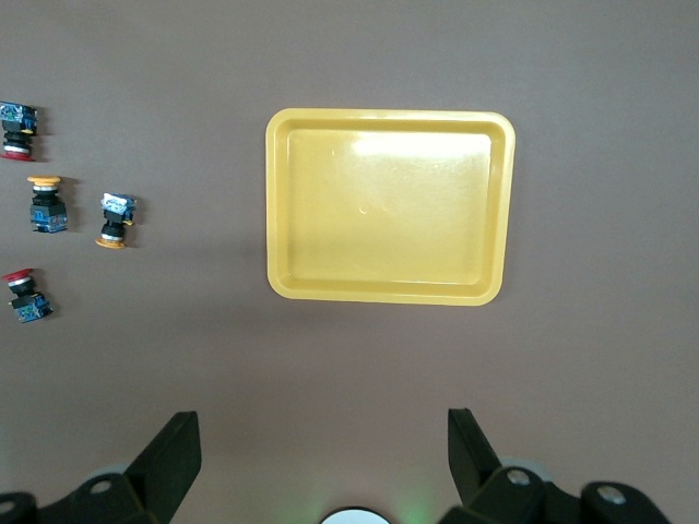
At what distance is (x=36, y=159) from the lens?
624mm

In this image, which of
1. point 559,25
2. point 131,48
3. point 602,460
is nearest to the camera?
point 559,25

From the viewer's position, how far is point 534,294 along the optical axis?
2.016ft

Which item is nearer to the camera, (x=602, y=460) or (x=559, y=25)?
(x=559, y=25)

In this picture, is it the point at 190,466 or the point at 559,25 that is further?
the point at 559,25

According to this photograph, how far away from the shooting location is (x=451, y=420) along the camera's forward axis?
15.4cm

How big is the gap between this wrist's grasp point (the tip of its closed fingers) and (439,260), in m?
0.477

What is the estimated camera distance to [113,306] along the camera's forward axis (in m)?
0.661

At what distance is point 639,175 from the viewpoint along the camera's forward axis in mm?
573

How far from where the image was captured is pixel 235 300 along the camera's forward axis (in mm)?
646

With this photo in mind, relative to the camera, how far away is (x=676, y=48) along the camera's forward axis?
1.771ft

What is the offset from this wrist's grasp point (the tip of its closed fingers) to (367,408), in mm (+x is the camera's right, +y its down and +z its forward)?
(35, 169, 502)

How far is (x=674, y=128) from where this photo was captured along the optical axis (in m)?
0.559

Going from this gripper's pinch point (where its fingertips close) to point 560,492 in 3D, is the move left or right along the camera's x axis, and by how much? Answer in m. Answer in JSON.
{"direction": "right", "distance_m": 0.063}

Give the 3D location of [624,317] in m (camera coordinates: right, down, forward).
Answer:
(0.398, 0.078, 0.612)

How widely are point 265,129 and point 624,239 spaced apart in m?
0.528

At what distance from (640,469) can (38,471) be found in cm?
100.1

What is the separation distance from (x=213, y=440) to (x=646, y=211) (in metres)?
0.744

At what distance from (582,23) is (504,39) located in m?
0.100

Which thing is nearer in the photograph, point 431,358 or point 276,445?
point 431,358

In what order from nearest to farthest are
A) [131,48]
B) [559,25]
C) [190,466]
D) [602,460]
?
[190,466] → [559,25] → [131,48] → [602,460]

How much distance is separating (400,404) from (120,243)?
489 millimetres

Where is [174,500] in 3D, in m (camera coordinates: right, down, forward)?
(-0.054, 0.071, 0.126)

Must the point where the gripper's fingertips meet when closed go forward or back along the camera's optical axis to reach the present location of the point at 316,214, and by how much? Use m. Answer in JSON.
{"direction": "forward", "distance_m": 0.450}

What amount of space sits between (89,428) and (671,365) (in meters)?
0.931

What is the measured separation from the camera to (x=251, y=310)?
0.647 meters

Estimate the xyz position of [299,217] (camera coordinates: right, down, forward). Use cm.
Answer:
(-7.6, -6.7, 61.6)
